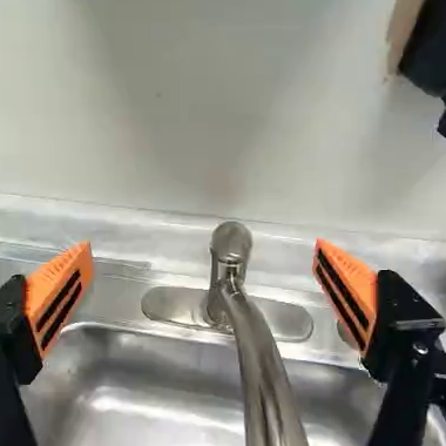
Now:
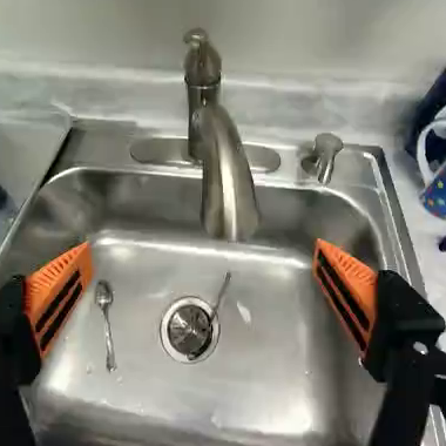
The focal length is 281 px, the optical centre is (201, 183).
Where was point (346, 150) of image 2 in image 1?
hidden
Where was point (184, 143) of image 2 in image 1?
[203, 297]
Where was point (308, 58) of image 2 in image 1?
[338, 215]
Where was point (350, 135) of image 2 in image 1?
hidden
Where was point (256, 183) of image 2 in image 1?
[287, 355]
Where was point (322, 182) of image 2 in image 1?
hidden
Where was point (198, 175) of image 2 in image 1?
[217, 341]
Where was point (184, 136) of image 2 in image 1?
[204, 287]
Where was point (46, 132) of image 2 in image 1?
hidden
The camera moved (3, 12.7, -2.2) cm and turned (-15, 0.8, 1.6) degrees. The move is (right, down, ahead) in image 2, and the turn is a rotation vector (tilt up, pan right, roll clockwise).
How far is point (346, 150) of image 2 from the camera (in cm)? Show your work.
Same point in image 1: hidden, so can't triangulate
Estimated depth ≈ 49.2 cm
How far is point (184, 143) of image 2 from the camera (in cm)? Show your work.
Same point in image 1: (203, 297)
Lens distortion: small
Without the rotation = (203, 297) rotated by (15, -0.8, -1.6) degrees = (201, 218)
Disparity in y = 218 − 143 = 75 px
Pixels from centre = 218 − 183 = 35 px
Depth = (focal length × move down − pixels from centre × move ahead) / disparity = (281 × 12.7 − 35 × (-2.2)) / 75 = (3568.7 − (-77)) / 75 = 3645.7 / 75 = 48.6 cm
